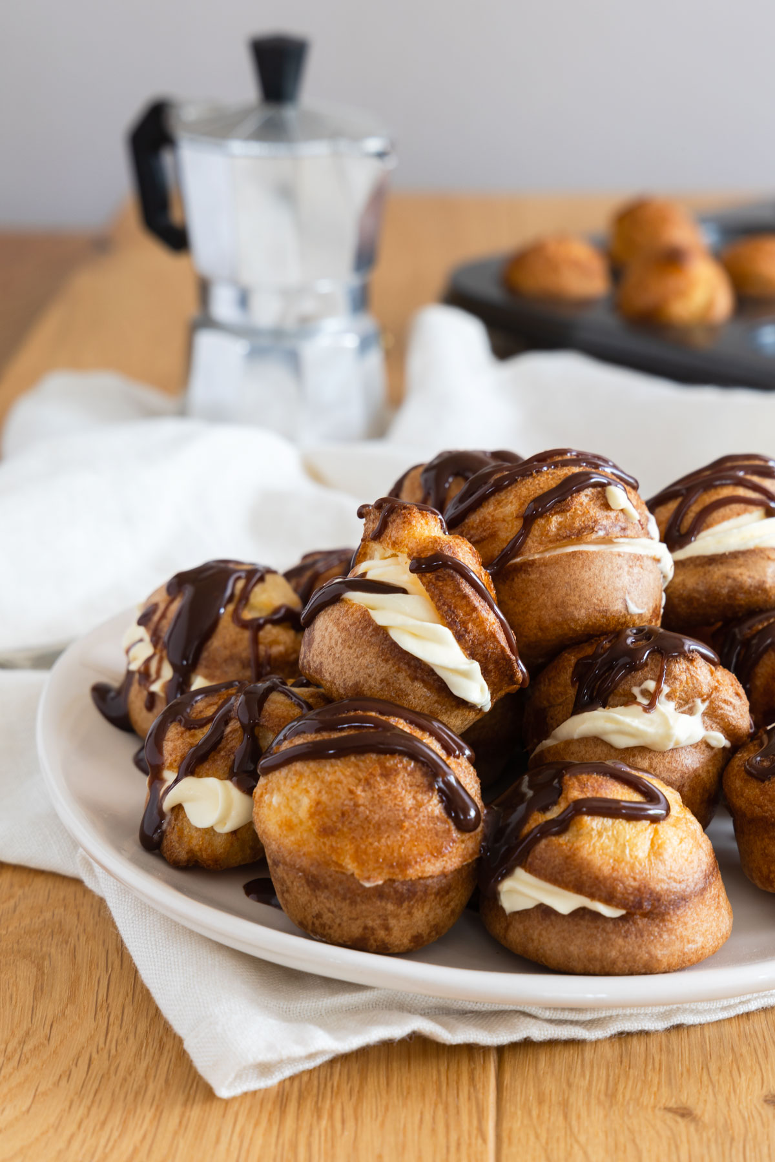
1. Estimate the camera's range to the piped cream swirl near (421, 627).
39.6 cm
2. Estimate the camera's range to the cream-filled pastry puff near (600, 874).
37.5 cm
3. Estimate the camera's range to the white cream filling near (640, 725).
41.1 cm
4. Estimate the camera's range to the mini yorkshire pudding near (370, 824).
37.7 cm
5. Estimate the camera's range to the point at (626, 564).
42.8 cm
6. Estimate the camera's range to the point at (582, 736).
41.6 cm
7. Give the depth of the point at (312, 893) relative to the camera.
38.1 cm
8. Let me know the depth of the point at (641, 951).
37.4 cm
